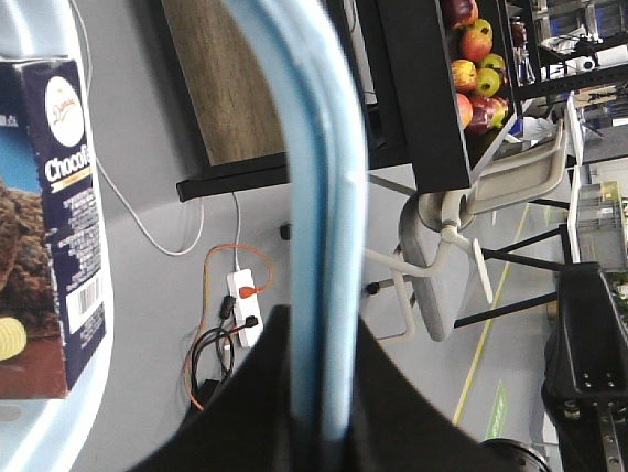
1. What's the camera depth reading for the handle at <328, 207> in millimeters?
roughly 79 mm
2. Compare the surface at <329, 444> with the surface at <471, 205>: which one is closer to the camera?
the surface at <329, 444>
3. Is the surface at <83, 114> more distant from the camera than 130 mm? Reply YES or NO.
YES
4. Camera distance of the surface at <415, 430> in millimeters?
roughly 73 mm
